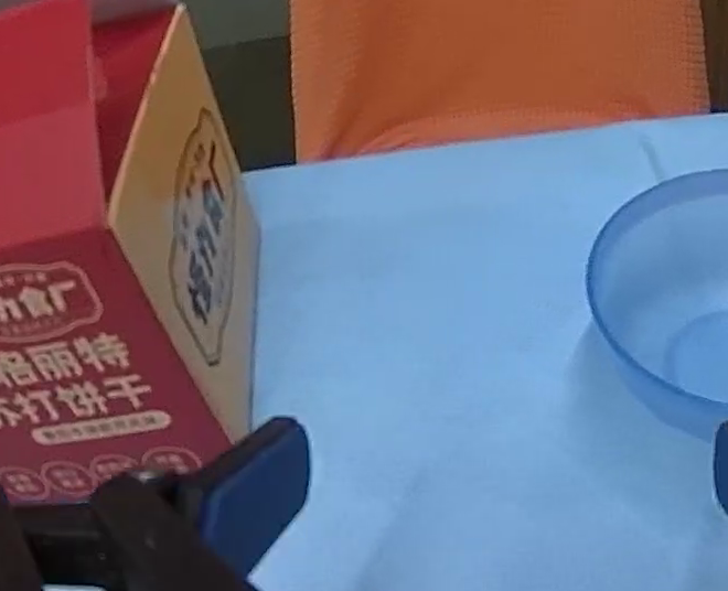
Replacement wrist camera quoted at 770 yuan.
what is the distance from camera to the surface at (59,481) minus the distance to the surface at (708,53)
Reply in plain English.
Estimated -0.655 metres.
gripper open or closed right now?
Open
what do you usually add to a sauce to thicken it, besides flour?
Cornstarch slurry
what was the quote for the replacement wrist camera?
770 yuan
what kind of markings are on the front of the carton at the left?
Pale Chinese lettering
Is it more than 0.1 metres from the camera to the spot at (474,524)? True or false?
True
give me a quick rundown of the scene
A red and yellow box with Chinese text stands on the left of a light blue surface, and a translucent blue bowl sits on the right. Something orange, maybe a covered chair back, is behind the table. Dark gripper parts show at the bottom left and right edge.
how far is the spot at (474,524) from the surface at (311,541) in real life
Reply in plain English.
My estimate is 0.049 metres.
